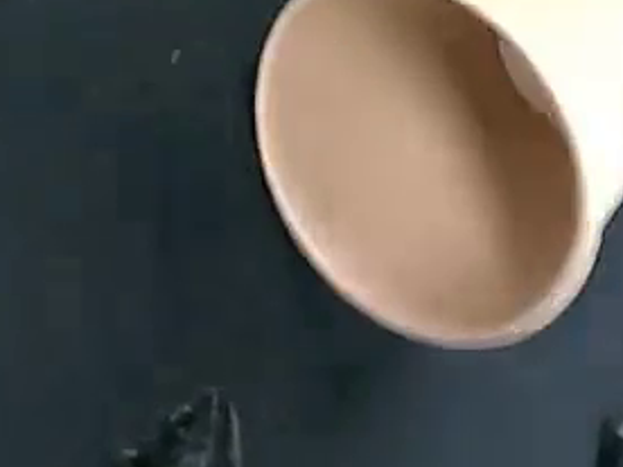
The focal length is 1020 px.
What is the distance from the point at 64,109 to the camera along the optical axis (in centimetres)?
19.3

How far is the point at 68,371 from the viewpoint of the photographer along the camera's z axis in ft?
0.655

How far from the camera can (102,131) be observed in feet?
0.653

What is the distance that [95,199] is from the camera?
0.200 metres

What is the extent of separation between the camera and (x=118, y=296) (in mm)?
207

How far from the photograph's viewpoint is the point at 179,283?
21.7 centimetres

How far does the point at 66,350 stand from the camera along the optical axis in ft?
0.657

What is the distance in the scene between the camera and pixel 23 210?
0.623 feet
